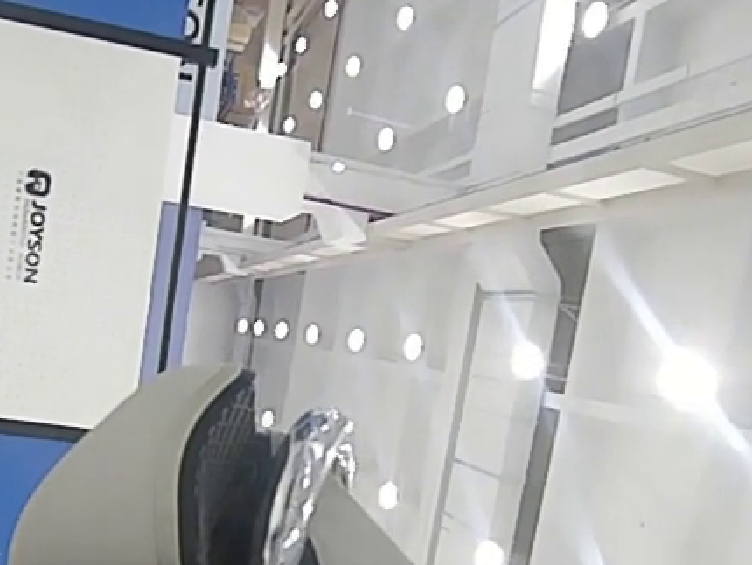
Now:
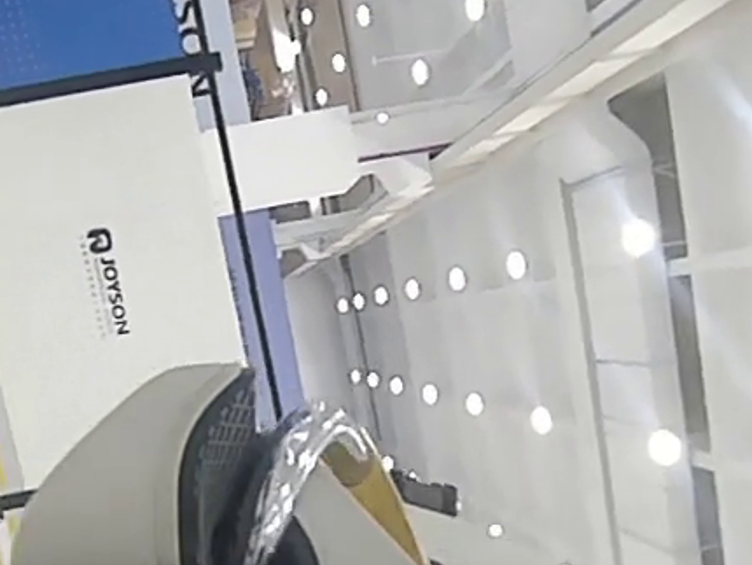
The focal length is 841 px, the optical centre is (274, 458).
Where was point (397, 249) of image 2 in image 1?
[310, 292]
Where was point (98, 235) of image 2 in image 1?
[39, 177]
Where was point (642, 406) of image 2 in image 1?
[480, 514]
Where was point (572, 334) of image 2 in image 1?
[442, 428]
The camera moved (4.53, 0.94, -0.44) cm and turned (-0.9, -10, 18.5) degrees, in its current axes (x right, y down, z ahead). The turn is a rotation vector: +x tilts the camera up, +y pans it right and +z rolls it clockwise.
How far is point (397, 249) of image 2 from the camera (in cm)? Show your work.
Same point in image 1: (310, 292)
Lens distortion: small
Without the rotation = (310, 292) rotated by (0.9, 10, -18.5) degrees = (399, 249)
Shift in x = 399 - 397 = 2 px, too small to triangulate
Depth ≈ 1200.3 cm
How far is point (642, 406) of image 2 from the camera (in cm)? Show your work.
Same point in image 1: (480, 514)
Lens distortion: small
Without the rotation = (480, 514) rotated by (0.9, 10, -18.5) degrees = (647, 407)
Shift in x = 647 - 642 = 5 px, too small to triangulate
Depth ≈ 957.1 cm
